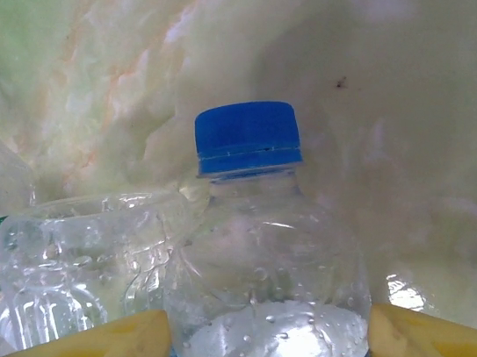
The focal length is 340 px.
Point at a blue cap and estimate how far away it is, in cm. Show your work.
Pixel: (251, 134)
Endpoints: (196, 143), (297, 129)
Span in the image = √((297 − 196)² + (143 − 129)²) = 102 px
Physical span ≈ 2.9 cm
Distance from the camera = focal length × physical span / span in the image = 340 × 2.9 / 102 = 9.7 cm
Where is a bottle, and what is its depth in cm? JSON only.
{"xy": [5, 176], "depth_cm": 16.7}
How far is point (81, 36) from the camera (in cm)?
15.0
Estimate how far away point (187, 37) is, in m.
0.129
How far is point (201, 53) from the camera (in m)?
0.128
